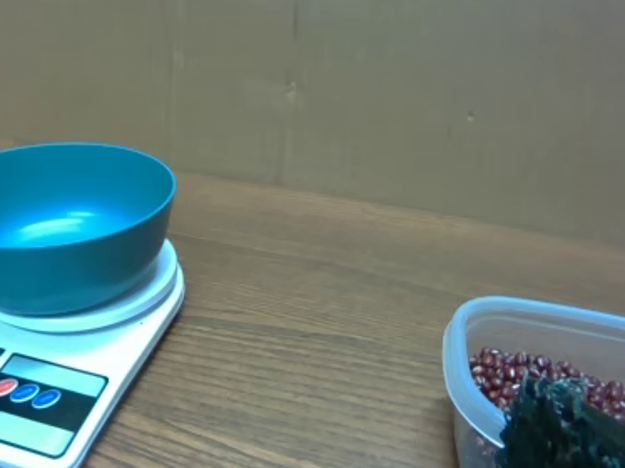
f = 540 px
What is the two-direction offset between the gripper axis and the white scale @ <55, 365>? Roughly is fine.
You'd move 12 centimetres to the left and 15 centimetres down.
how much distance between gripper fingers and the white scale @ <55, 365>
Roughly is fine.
Estimated at 27 centimetres.
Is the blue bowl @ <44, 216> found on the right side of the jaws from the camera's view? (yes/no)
no
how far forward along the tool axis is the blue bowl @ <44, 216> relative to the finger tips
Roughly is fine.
I'd say 33 centimetres.
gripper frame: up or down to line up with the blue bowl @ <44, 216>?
In the gripper's frame, the vertical direction toward the blue bowl @ <44, 216> is down.
